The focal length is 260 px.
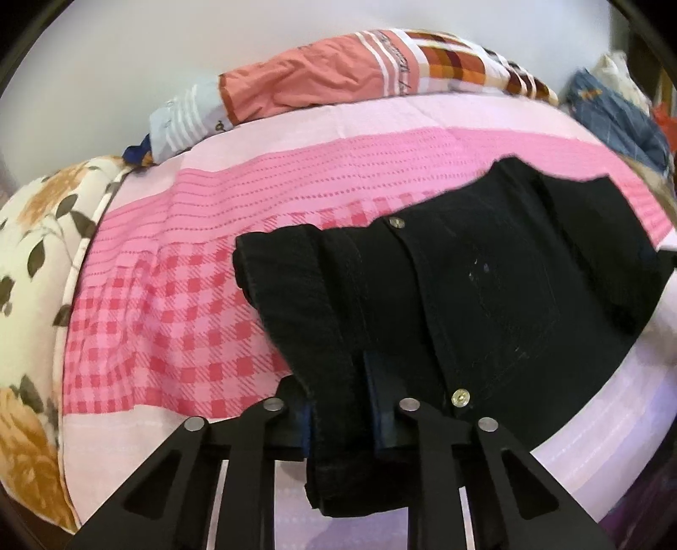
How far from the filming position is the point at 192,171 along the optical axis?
27.8 centimetres

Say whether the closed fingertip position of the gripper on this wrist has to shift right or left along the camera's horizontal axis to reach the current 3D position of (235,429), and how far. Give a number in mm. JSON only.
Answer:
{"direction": "left", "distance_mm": 33}

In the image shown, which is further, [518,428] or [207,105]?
[207,105]

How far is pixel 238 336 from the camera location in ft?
0.57

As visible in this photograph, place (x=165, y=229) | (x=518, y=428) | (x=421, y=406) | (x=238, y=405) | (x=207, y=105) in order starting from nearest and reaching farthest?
(x=421, y=406)
(x=518, y=428)
(x=238, y=405)
(x=165, y=229)
(x=207, y=105)

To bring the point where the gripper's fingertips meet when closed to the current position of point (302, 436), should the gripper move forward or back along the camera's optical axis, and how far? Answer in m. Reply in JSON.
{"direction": "back", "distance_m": 0.060}

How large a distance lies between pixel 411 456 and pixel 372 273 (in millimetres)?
95

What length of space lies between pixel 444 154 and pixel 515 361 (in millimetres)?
249

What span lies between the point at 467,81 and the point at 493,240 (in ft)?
1.56

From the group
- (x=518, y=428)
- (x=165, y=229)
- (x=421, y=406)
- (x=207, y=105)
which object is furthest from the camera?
(x=207, y=105)

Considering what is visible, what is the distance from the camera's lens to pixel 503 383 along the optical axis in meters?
0.12

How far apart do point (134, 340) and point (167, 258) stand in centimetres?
9.2

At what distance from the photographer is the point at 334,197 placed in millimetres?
236

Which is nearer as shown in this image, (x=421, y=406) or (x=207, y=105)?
(x=421, y=406)

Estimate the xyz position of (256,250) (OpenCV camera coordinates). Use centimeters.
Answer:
(-4.3, -1.8, 12.9)

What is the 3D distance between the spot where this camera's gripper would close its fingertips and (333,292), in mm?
32

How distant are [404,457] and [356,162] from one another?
275 mm

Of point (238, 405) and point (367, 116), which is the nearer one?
point (238, 405)

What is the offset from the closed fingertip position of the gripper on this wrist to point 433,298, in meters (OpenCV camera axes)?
(0.053, -0.028, 0.009)

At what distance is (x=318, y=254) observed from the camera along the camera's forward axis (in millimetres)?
141

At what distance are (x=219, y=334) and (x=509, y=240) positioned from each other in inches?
9.07

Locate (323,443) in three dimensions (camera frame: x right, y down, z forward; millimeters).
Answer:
(-6, 59, 85)

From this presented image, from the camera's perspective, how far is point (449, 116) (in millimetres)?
330

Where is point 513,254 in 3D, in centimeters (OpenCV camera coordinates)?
(12.9, -2.4, 16.1)

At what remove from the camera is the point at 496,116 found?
0.34 m

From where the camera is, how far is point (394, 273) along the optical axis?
0.14 meters

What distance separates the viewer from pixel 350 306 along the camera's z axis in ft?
0.43
